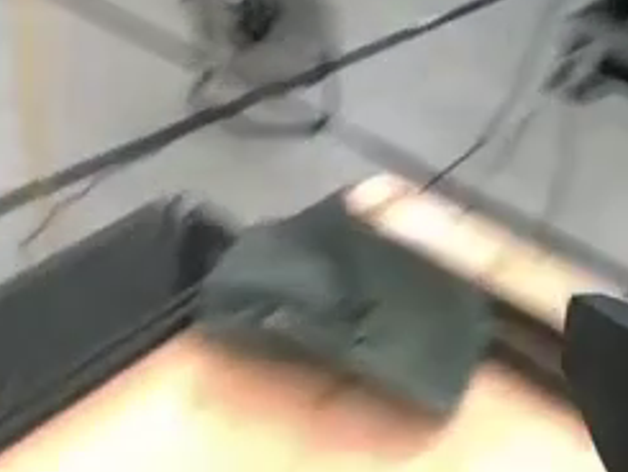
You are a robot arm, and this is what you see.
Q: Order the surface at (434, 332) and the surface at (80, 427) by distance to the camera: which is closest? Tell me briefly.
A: Going with the surface at (80, 427).
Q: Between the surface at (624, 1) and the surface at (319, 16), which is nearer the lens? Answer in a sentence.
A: Pretty sure it's the surface at (624, 1).
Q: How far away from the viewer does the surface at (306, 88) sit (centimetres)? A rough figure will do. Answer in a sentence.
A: The camera is 297cm from the surface at (306, 88).
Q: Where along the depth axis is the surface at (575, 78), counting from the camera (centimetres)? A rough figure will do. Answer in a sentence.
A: I'd estimate 113cm.
